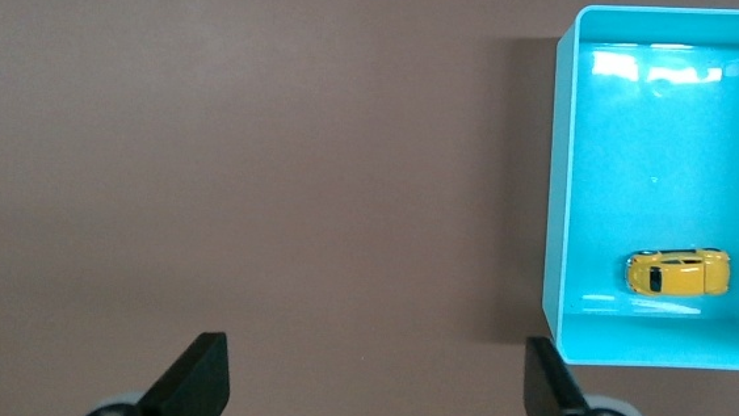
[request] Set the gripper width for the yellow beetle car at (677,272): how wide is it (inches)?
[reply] Approx. 1.9 in.
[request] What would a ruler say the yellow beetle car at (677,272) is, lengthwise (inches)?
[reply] Approx. 4.1 in.
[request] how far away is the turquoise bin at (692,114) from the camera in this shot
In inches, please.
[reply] Approx. 21.1 in.
